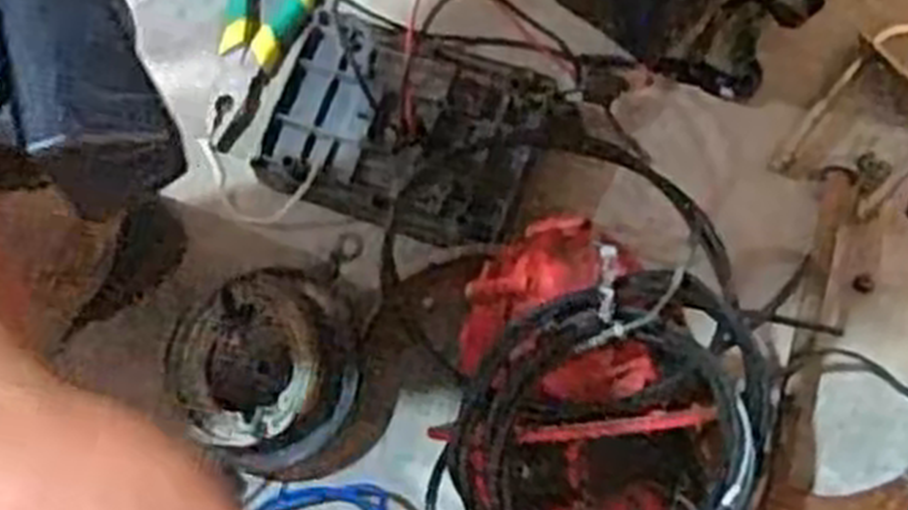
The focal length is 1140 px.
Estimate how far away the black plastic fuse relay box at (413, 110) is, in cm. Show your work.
Endpoints: (278, 84), (529, 176)
Actual span ≈ 17.6 cm
Span in the image = sqrt((529 - 278)^2 + (176 - 84)^2) = 267 px
Depth = focal length * actual span / span in the image = 1140 * 17.6 / 267 = 75.1 cm
